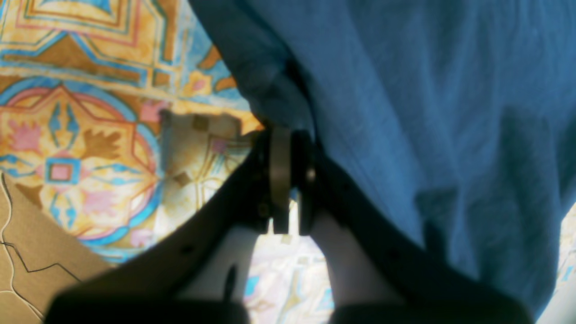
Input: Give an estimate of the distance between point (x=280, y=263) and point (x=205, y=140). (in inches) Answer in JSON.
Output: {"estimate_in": 3.9}
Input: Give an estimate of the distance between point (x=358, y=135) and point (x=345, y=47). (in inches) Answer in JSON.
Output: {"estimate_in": 1.7}
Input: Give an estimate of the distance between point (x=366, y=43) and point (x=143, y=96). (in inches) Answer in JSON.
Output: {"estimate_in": 4.3}
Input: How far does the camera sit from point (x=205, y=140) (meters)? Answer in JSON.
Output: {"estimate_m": 0.130}
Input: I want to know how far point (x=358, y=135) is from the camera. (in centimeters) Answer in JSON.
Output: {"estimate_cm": 12.7}
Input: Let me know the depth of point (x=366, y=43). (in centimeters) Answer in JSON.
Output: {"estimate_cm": 11.7}
